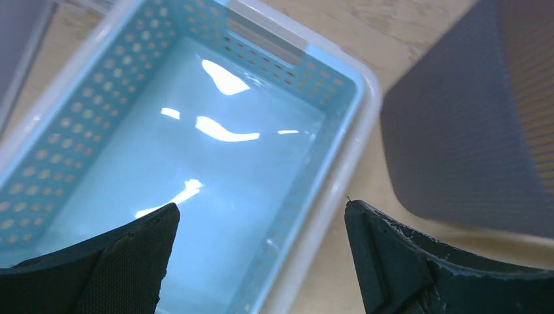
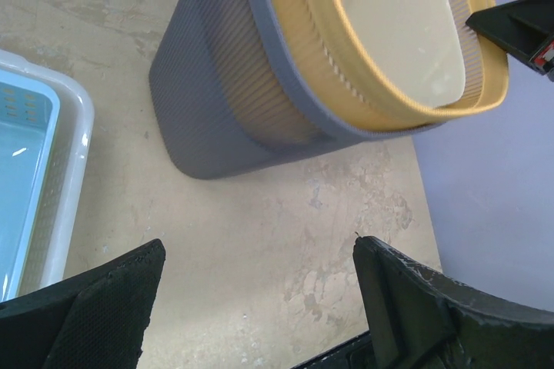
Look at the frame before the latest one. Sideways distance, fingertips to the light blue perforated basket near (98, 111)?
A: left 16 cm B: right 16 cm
A
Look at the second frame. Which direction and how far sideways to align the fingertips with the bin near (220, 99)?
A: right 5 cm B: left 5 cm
B
